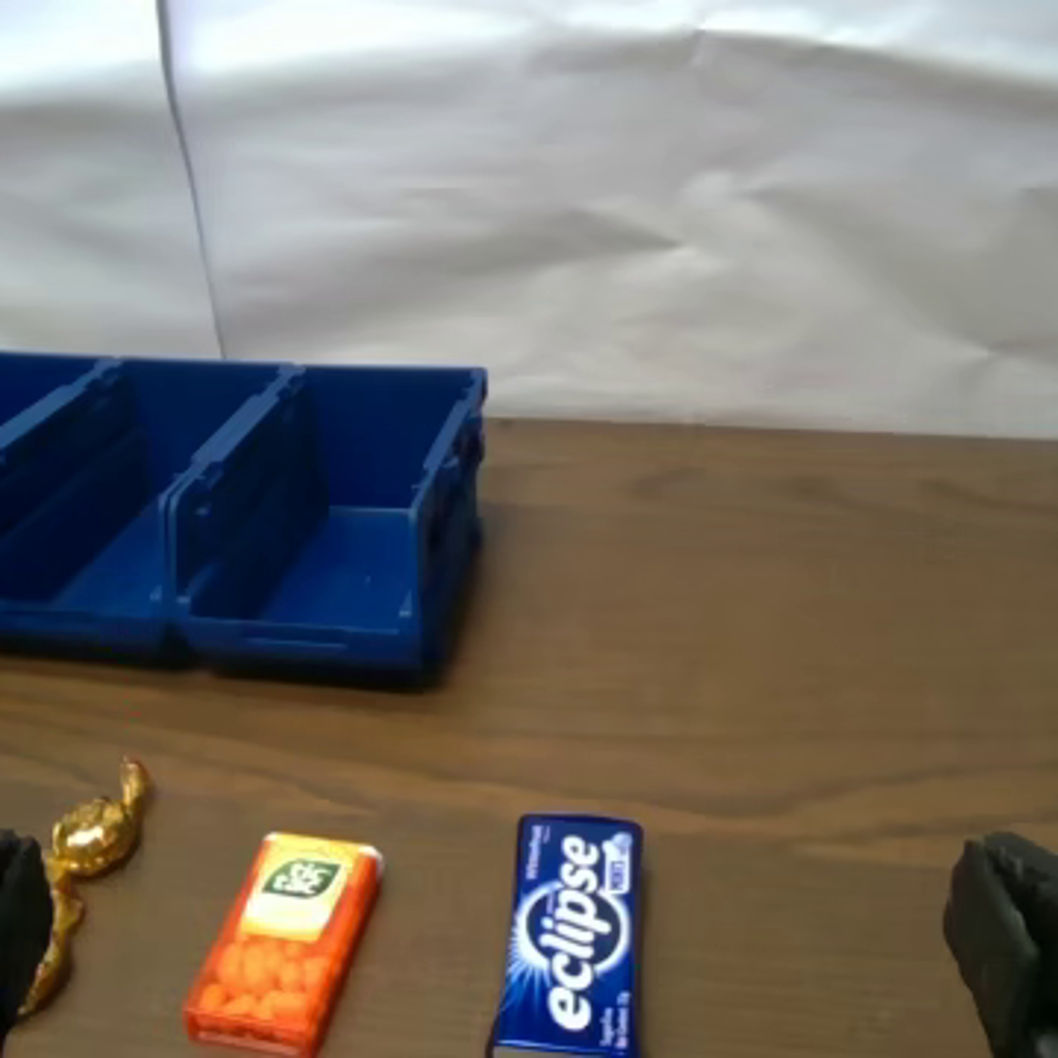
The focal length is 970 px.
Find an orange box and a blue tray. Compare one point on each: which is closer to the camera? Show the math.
Orange box: pixel (271, 974), depth ≈ 26.3 cm
Blue tray: pixel (174, 509), depth ≈ 36.7 cm
Depths: 26.3 < 36.7
Answer: orange box
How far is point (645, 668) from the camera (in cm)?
40.1
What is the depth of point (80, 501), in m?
0.461
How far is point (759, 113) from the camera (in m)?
0.519
